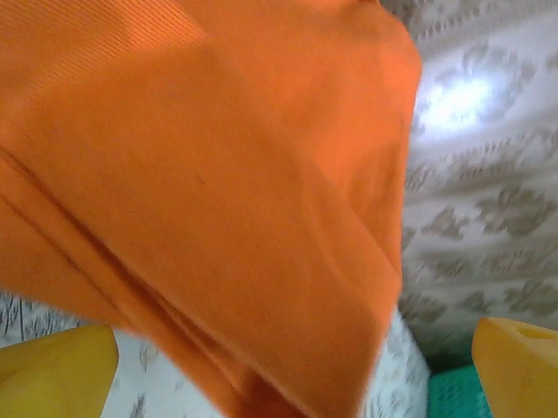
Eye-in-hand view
Q: Could you estimate how far the spot at (x=44, y=53) is from the camera? Round it. Say it as you would aloud.
A: Nine centimetres.
Q: How far into the scene is the spot at (x=28, y=268), counting from the camera? Round it. Say it as you would aloud.
A: Nine centimetres.
Q: Now determine: the spot at (x=21, y=391) or the spot at (x=222, y=362), which is farther from the camera?
A: The spot at (x=222, y=362).
Q: Quick one: the spot at (x=381, y=258) or the spot at (x=555, y=128), which is farther out from the camera?
A: The spot at (x=555, y=128).
Q: Let me check the distance from the spot at (x=44, y=53) to the spot at (x=381, y=258). Round it. Say it as you would aloud.
A: Twelve centimetres.
Q: From the camera, how far is the spot at (x=329, y=198)? Round it. Say it as you would aloud.
A: Thirteen centimetres.
